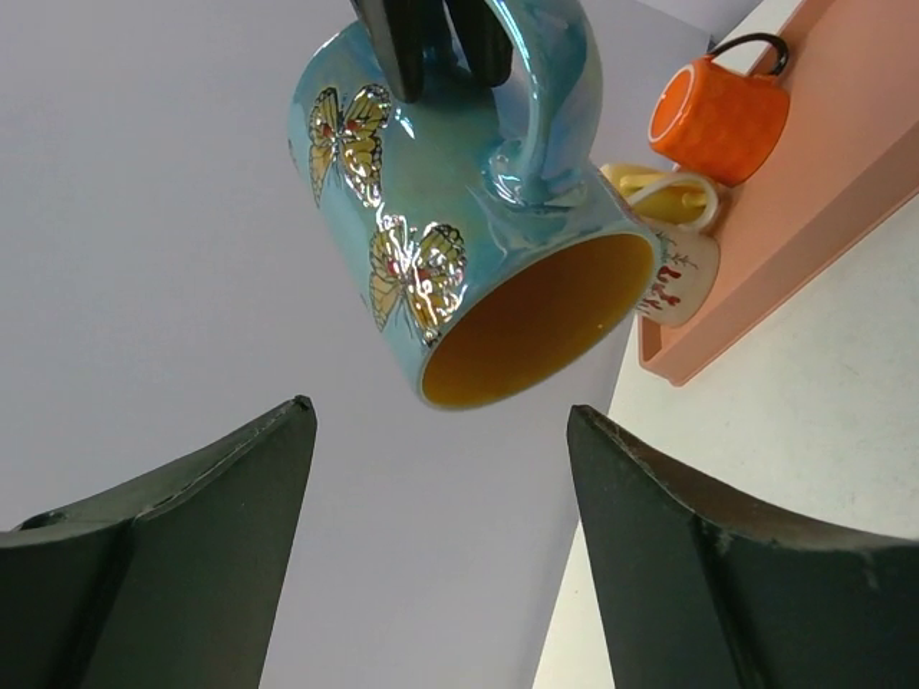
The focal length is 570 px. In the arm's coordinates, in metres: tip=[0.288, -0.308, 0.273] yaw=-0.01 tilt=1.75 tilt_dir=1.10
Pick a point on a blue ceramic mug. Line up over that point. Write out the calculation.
Blue ceramic mug: pixel (493, 250)
Spot straight below the gripper: right of the image
Offset right in the image ≈ 0.045 m, ignoring height (the point only appears left of the landing spot because of the viewpoint)
Offset up in the image ≈ 0.005 m
Image right, in the arm's axes = (cos(yaw), sin(yaw)) = (cos(-0.01), sin(-0.01)) = (1.000, -0.010)
Image up, in the arm's axes = (-sin(yaw), cos(yaw)) = (0.010, 1.000)
Move = offset right * image right + offset up * image up = 0.045 * (1.000, -0.010) + 0.005 * (0.010, 1.000) = (0.045, 0.005) m
Target = tip + move = (0.288, -0.308) + (0.045, 0.005) = (0.333, -0.303) m
Distance to move = sqrt(0.045^2 + 0.005^2) = 0.045 m
Lined up before moving (within 0.02 m)? 0.045 >= 0.02, so no
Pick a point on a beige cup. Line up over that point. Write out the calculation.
Beige cup: pixel (687, 273)
Spot straight below the gripper: right of the image
Offset right in the image ≈ 0.027 m, ignoring height (the point only appears left of the landing spot because of the viewpoint)
Offset up in the image ≈ 0.345 m
Image right, in the arm's axes = (cos(yaw), sin(yaw)) = (cos(-0.01), sin(-0.01)) = (1.000, -0.010)
Image up, in the arm's axes = (-sin(yaw), cos(yaw)) = (0.010, 1.000)
Move = offset right * image right + offset up * image up = 0.027 * (1.000, -0.010) + 0.345 * (0.010, 1.000) = (0.030, 0.345) m
Target = tip + move = (0.288, -0.308) + (0.030, 0.345) = (0.318, 0.037) m
Distance to move = sqrt(0.030^2 + 0.345^2) = 0.346 m
Lined up before moving (within 0.02 m)? 0.346 >= 0.02, so no
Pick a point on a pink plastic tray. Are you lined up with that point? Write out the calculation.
Pink plastic tray: pixel (840, 171)
Spot straight below the gripper: right of the image
Offset right in the image ≈ 0.138 m, ignoring height (the point only appears left of the landing spot because of the viewpoint)
Offset up in the image ≈ 0.288 m
Image right, in the arm's axes = (cos(yaw), sin(yaw)) = (cos(-0.01), sin(-0.01)) = (1.000, -0.010)
Image up, in the arm's axes = (-sin(yaw), cos(yaw)) = (0.010, 1.000)
Move = offset right * image right + offset up * image up = 0.138 * (1.000, -0.010) + 0.288 * (0.010, 1.000) = (0.141, 0.287) m
Target = tip + move = (0.288, -0.308) + (0.141, 0.287) = (0.429, -0.021) m
Distance to move = sqrt(0.141^2 + 0.287^2) = 0.320 m
Lined up (within 0.02 m)? 0.320 >= 0.02, so no
